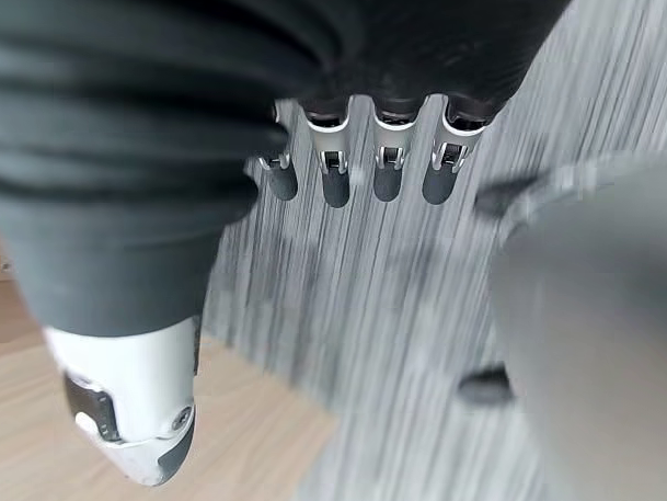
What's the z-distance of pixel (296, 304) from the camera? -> 684mm
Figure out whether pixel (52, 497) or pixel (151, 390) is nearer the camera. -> pixel (151, 390)
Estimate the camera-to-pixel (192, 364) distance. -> 84mm
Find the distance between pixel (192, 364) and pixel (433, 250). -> 563mm
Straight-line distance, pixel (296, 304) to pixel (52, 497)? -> 442mm
